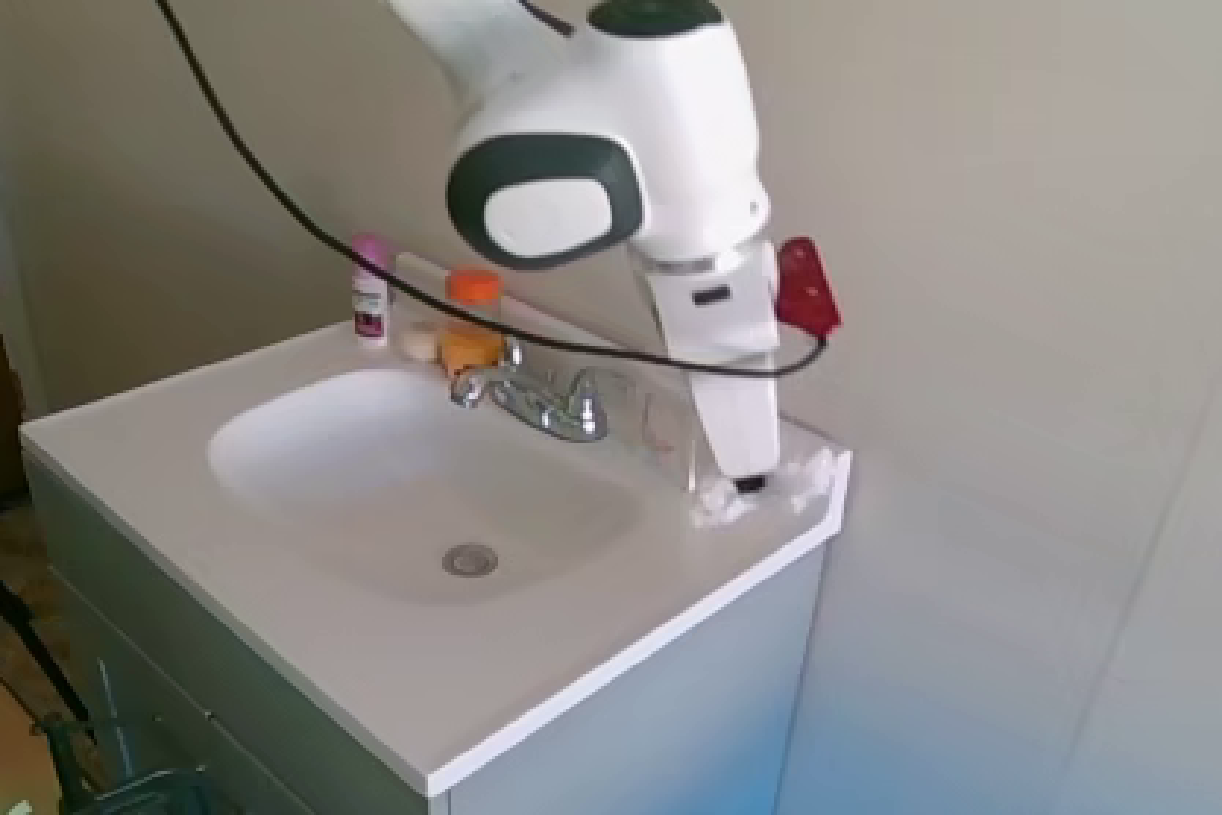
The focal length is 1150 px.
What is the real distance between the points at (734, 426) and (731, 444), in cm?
1.2
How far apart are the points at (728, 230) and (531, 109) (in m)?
0.127
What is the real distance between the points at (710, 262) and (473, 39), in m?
0.201
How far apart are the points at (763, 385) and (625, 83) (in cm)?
17.9
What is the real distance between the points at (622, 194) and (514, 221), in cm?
6.1
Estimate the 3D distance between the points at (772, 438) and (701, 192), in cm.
14.5
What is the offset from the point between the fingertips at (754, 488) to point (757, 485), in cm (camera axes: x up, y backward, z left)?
0.2, 1.3, 0.0
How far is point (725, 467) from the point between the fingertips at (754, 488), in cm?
14.8
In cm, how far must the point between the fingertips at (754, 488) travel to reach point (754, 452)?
15.3
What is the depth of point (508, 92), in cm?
63.8
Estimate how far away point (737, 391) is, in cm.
65.6
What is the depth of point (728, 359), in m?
0.648
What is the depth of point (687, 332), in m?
0.648
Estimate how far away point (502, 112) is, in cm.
62.2
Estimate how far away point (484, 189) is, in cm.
62.1
